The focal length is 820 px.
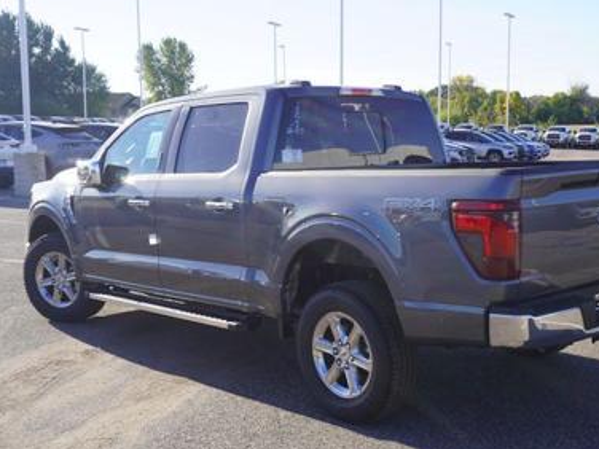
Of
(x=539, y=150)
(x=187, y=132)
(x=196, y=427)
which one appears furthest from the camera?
(x=539, y=150)

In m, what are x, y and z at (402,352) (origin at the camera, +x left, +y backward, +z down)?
(-0.56, -4.42, 0.70)

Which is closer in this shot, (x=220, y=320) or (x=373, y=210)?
(x=373, y=210)

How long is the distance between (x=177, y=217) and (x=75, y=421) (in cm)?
154

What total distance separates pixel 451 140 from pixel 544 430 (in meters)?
33.5

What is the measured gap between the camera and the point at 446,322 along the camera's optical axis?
13.5 feet

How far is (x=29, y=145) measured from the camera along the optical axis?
2101 centimetres

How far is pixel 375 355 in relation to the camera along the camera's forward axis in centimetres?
444

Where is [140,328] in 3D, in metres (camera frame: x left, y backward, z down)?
(1.34, -7.13, 0.89)

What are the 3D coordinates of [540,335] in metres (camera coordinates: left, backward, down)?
(-1.16, -3.87, 0.54)

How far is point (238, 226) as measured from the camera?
17.4ft

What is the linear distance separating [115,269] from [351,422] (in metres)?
2.61

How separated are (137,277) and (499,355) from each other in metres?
2.74

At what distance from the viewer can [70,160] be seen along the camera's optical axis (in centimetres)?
2263

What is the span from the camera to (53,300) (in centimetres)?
746

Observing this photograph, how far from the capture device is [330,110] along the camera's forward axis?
18.2 feet

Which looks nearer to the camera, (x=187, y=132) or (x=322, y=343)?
(x=322, y=343)

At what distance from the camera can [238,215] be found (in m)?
5.28

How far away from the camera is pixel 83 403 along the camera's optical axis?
207 inches

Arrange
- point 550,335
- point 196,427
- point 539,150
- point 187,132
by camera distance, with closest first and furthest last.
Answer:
point 550,335 < point 196,427 < point 187,132 < point 539,150

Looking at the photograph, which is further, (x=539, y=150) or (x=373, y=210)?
(x=539, y=150)

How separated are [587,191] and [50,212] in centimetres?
468

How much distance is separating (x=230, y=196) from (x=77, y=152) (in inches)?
726
